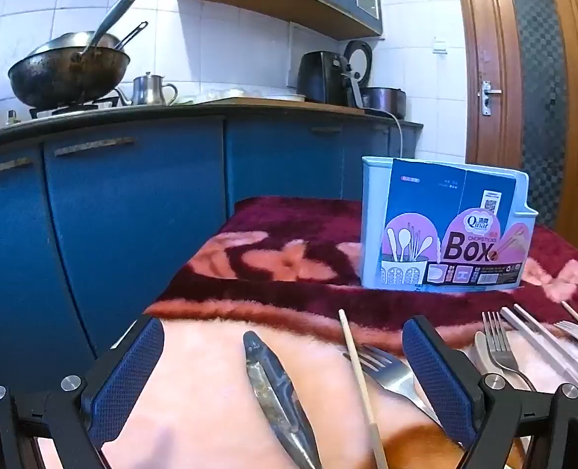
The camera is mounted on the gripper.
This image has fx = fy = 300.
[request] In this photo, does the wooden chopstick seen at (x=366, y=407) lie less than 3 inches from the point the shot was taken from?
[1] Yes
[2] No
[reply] 2
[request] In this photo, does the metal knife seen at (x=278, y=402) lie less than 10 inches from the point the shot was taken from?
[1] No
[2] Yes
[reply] 2
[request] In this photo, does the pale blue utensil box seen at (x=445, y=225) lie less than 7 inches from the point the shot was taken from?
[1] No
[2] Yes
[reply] 1
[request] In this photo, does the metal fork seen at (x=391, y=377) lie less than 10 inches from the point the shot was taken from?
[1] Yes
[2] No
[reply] 1
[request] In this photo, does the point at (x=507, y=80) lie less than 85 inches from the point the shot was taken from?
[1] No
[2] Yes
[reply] 2
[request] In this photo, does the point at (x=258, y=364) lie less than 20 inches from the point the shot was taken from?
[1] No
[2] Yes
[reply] 2
